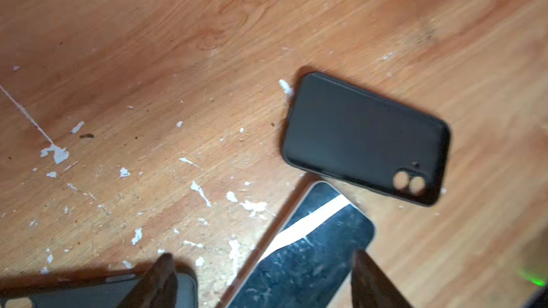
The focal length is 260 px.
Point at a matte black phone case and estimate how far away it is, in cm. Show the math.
Position in the image: (360, 137)
Edge pixels: (354, 184), (382, 97)
Span in pixels = √((382 − 354)² + (184 − 97)²) = 91 px
Physical span ≈ 7.4 cm
Depth = focal length × physical span / span in pixels = 260 × 7.4 / 91 = 21.1 cm
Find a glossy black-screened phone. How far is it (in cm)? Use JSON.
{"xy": [291, 279], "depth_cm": 20.7}
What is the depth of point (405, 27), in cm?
23.6
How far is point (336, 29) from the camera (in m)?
0.223
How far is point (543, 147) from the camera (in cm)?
26.8
